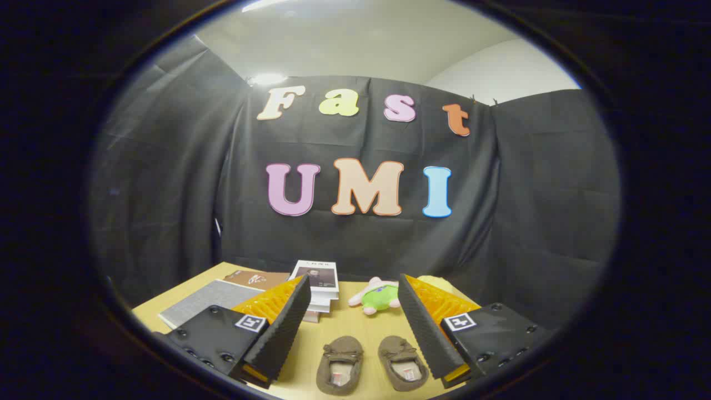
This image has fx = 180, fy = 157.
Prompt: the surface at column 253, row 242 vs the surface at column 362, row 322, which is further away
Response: Of the surface at column 253, row 242 and the surface at column 362, row 322, the more distant from the viewpoint is the surface at column 253, row 242.

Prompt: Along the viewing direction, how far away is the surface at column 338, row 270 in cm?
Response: The picture puts the surface at column 338, row 270 at a depth of 95.7 centimeters.

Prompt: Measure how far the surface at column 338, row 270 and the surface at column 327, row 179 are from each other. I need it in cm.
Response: Taking depth into account, the surface at column 338, row 270 and the surface at column 327, row 179 are 58.1 centimeters apart.

